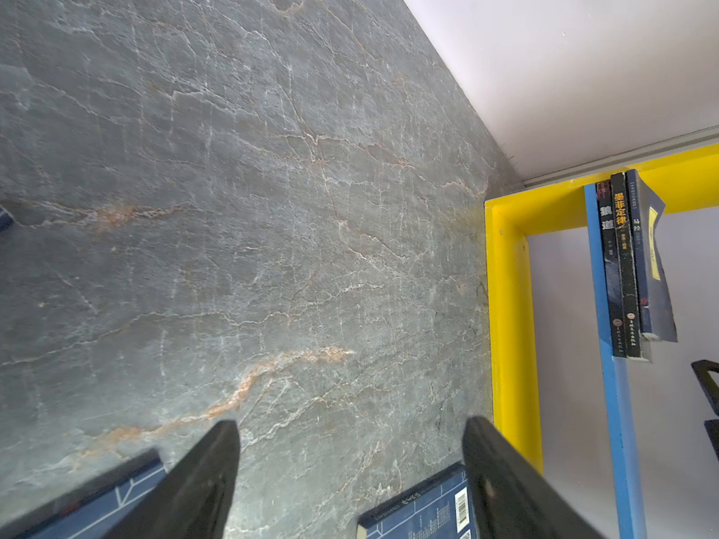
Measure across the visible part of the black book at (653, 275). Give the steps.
Real span ≈ 18.3 cm
Edge pixels: (644, 182), (660, 340)
Span in the image = √((660 - 644)² + (340 - 182)²) = 159 px
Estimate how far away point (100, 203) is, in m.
0.146
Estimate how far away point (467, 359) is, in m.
0.404
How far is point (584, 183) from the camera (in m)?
0.412
